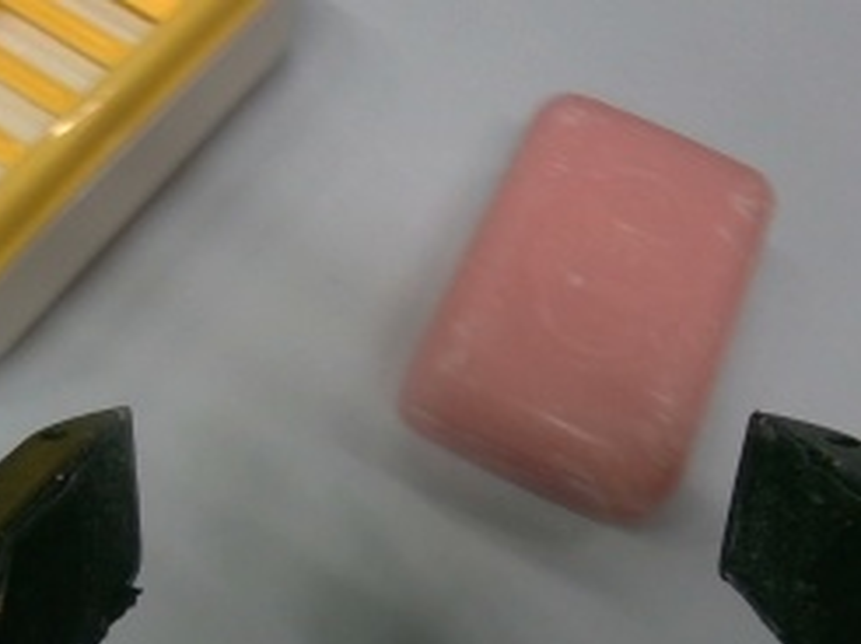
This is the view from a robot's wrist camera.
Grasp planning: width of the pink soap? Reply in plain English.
Somewhere near 5.2 cm.
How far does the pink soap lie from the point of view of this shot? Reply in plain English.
Roughly 14.0 cm from the viewpoint.
